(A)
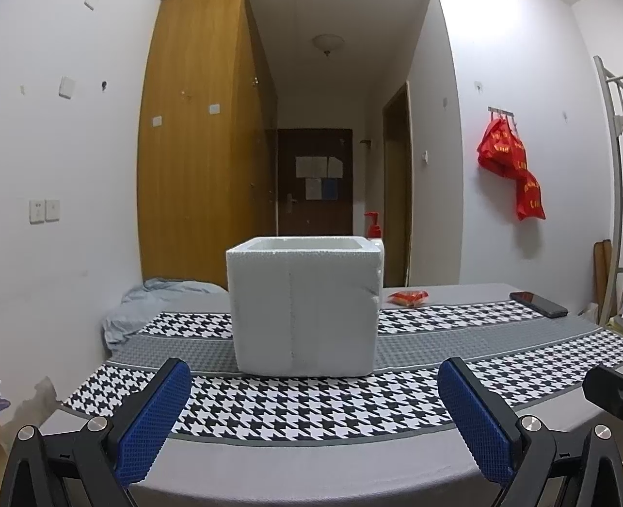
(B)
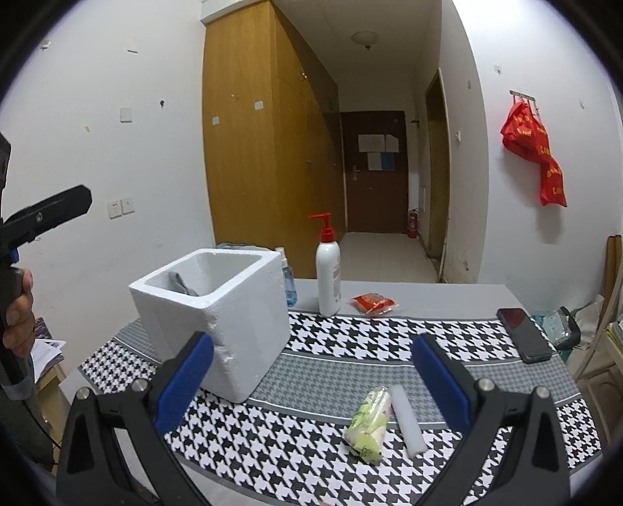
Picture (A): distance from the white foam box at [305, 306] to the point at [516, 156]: 163.0 cm
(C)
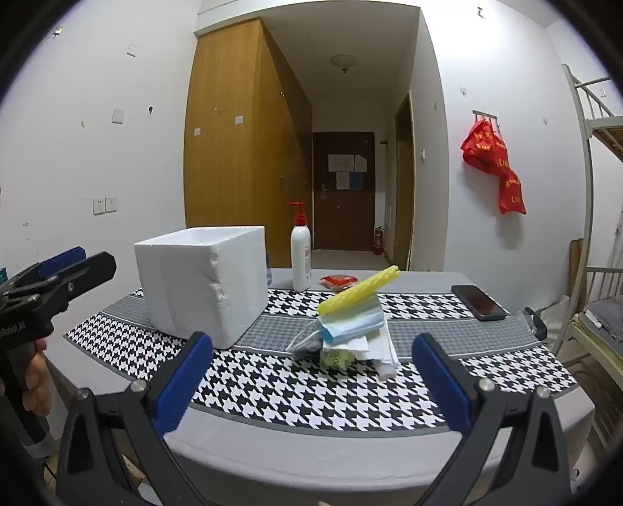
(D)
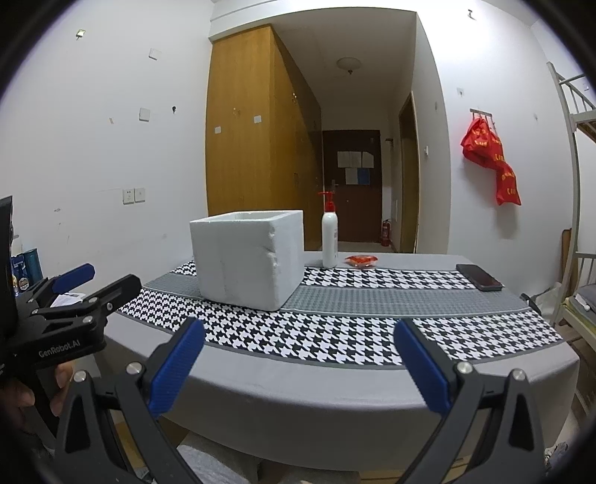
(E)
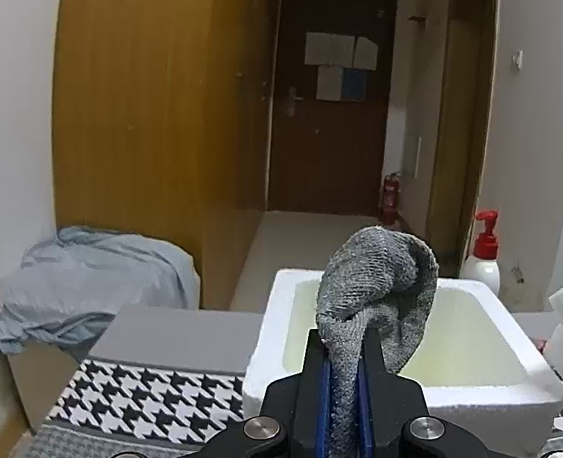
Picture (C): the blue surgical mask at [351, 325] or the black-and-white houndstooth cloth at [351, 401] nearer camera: the black-and-white houndstooth cloth
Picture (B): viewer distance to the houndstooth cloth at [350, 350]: 37.3 cm
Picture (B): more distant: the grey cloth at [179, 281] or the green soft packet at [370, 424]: the grey cloth
